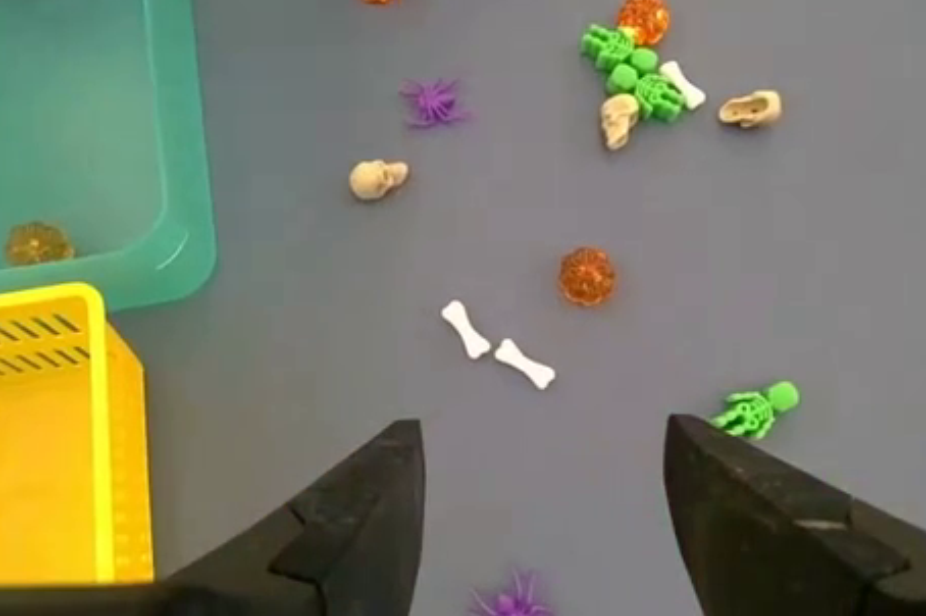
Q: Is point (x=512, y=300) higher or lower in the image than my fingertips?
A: Point (x=512, y=300) is higher in the image.
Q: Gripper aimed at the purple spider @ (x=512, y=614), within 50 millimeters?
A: No
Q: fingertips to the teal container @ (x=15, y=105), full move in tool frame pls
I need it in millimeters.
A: 219 millimeters left, 53 millimeters up and 219 millimeters forward in the gripper frame.
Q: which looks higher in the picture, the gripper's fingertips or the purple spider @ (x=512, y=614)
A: In the picture, the gripper's fingertips appear higher than the purple spider @ (x=512, y=614).
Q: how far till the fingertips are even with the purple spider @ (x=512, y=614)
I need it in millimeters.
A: 100 millimeters.
